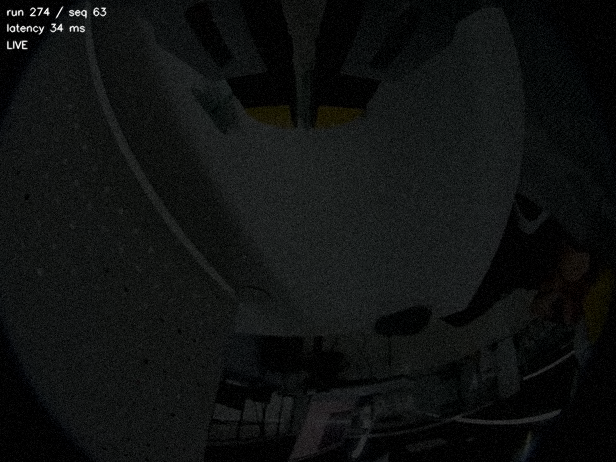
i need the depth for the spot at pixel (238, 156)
Approx. 14.7 cm.
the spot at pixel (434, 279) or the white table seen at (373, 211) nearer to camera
The white table seen at (373, 211).
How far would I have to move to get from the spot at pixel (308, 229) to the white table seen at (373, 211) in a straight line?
Approx. 6.2 cm.
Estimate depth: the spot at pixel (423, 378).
Approx. 309.4 cm.
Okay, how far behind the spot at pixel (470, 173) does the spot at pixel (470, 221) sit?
Approx. 3.1 cm.
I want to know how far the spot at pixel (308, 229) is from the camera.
Approx. 18.8 cm.
